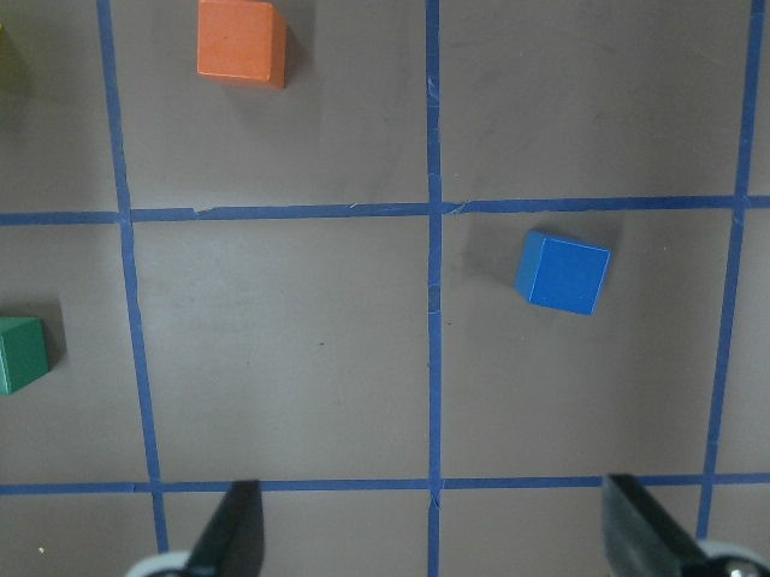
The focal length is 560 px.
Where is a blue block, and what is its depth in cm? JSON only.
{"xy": [562, 271], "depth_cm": 39.5}
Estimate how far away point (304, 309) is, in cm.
45.5
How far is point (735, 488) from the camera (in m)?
0.48
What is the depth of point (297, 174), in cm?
43.2
